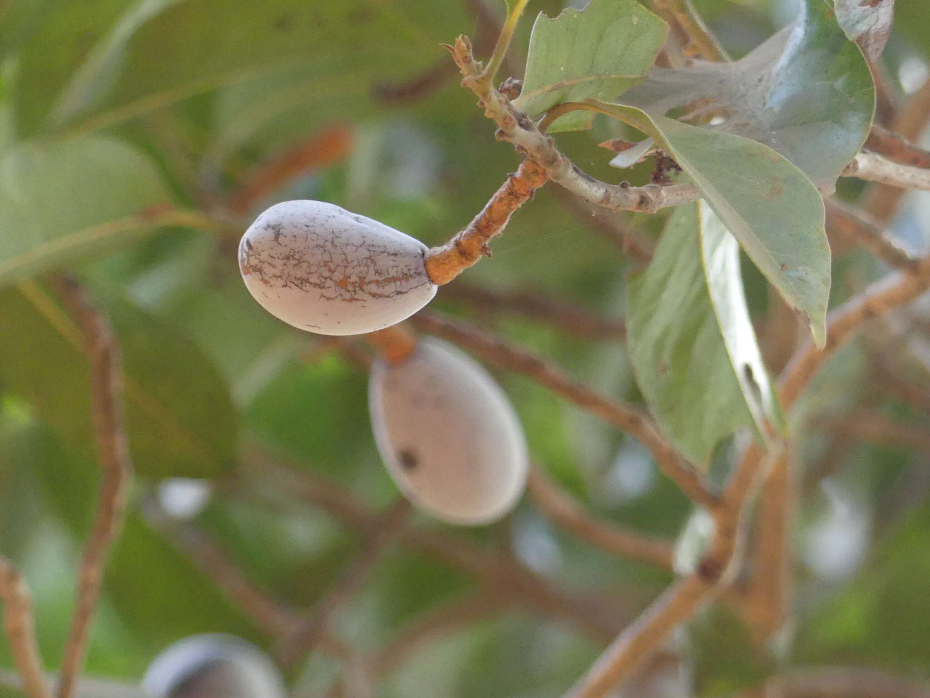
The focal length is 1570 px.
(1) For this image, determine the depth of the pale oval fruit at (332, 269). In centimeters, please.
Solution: It's about 21.9cm away.
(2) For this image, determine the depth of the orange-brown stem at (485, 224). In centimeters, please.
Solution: It's about 21.1cm away.
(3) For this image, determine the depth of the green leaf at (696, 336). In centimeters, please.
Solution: It's about 27.3cm away.
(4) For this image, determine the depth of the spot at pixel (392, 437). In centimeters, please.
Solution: It's about 33.3cm away.
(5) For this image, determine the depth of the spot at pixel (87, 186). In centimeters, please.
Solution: It's about 35.0cm away.
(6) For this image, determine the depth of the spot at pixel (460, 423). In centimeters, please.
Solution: It's about 33.0cm away.
